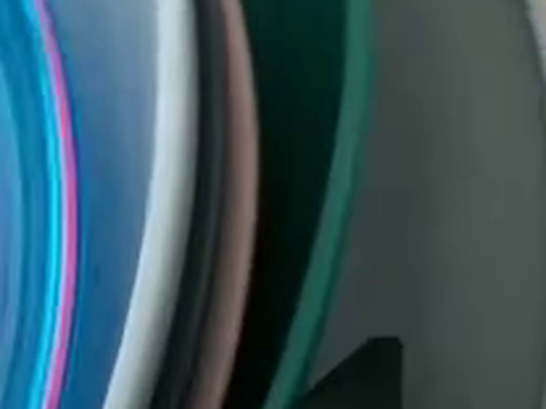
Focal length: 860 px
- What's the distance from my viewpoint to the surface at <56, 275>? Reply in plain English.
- The scene depth at the surface at <56, 275> is 124mm.
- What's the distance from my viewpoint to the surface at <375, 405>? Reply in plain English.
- The scene depth at the surface at <375, 405> is 84mm.
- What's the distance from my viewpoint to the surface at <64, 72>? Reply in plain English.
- The scene depth at the surface at <64, 72> is 129mm.
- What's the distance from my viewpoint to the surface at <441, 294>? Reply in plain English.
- The scene depth at the surface at <441, 294> is 119mm.
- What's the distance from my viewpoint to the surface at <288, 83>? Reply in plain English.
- The scene depth at the surface at <288, 83> is 126mm.
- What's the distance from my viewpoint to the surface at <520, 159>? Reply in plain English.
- The scene depth at the surface at <520, 159> is 123mm.
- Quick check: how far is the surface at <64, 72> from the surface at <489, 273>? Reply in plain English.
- The real-world distance between the surface at <64, 72> and the surface at <489, 273> is approximately 67mm.
